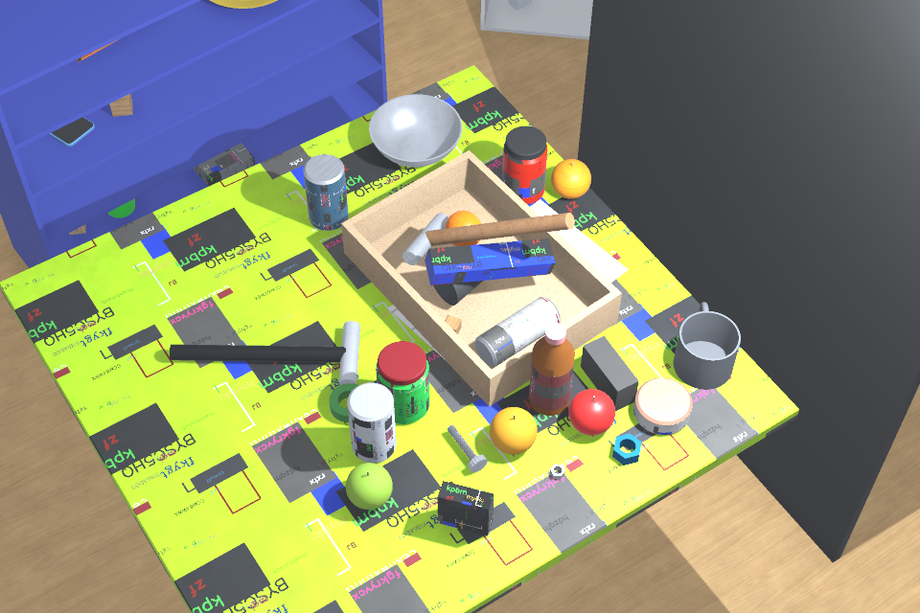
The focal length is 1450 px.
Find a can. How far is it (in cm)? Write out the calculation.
Pixel: (372, 422)
Endpoints: (350, 425), (394, 420)
Size in pixels = √((394 - 350)² + (425 - 420)²) = 44 px
Physical size ≈ 6.3 cm
Depth = focal length · physical size / size in pixels = 1450 · 6.3 / 44 = 207.6 cm
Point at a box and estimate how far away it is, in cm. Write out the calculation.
Pixel: (465, 508)
Endpoints: (438, 501), (493, 515)
Size in pixels = √((493 - 438)² + (515 - 501)²) = 57 px
Physical size ≈ 7.9 cm
Depth = focal length · physical size / size in pixels = 1450 · 7.9 / 57 = 201.0 cm
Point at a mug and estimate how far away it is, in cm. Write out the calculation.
Pixel: (706, 349)
Endpoints: (696, 388), (715, 313)
Size in pixels = √((715 - 696)² + (388 - 313)²) = 77 px
Physical size ≈ 11.9 cm
Depth = focal length · physical size / size in pixels = 1450 · 11.9 / 77 = 224.1 cm
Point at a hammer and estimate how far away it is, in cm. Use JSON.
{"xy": [479, 232], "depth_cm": 222.5}
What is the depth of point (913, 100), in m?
2.09
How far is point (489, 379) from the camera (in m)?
2.15
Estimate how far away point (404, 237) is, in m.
2.40
